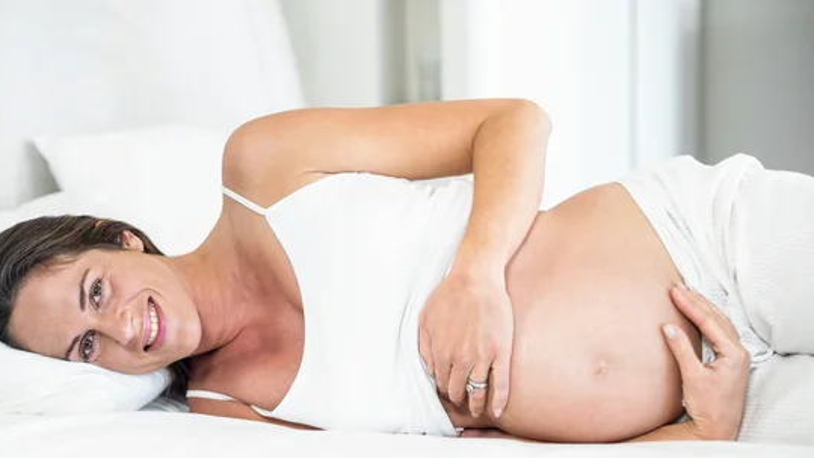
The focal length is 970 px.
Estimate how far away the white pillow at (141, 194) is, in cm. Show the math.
Edge pixels: (33, 143), (225, 143)
Physical span: about 38.2 cm
Span in the image = 225 - 33 = 192 px
Distance from the camera = focal length * physical span / span in the image = 970 * 38.2 / 192 = 193.0 cm
